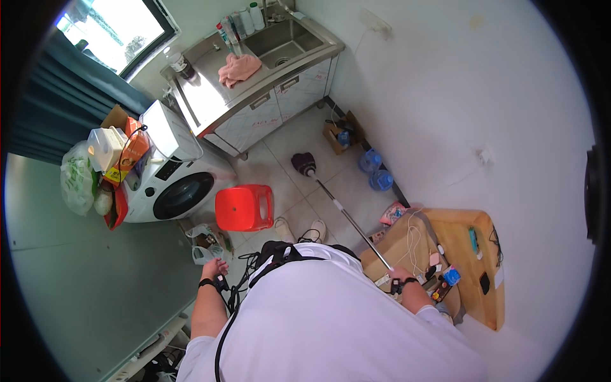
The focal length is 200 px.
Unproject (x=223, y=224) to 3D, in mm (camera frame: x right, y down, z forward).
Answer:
(-455, 173, 1055)

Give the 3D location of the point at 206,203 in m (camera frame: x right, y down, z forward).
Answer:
(-0.740, 0.072, 1.382)

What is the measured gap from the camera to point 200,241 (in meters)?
1.248

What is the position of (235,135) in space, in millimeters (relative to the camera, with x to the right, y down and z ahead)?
(-370, -328, 999)

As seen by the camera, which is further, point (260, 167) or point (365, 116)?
point (260, 167)

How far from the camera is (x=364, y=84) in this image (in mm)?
932

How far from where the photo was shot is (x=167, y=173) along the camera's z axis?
0.750m

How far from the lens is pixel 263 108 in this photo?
95.0 centimetres

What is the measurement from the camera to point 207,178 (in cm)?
107.2

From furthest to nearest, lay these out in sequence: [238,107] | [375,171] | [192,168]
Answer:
[375,171]
[192,168]
[238,107]

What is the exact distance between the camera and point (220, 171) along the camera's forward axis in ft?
4.393

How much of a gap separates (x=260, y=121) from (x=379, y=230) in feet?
3.806

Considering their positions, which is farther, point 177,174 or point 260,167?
point 260,167

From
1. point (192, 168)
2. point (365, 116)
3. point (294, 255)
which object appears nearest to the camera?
point (294, 255)

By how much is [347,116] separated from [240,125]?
0.767 metres

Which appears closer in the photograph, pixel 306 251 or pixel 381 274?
pixel 306 251

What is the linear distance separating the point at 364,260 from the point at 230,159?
3.924 feet

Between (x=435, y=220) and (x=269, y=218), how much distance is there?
106.9cm

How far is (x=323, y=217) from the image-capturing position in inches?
55.74

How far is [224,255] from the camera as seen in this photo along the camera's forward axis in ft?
4.164

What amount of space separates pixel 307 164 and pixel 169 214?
1000mm

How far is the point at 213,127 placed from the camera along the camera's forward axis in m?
0.799

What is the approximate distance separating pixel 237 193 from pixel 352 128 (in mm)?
884
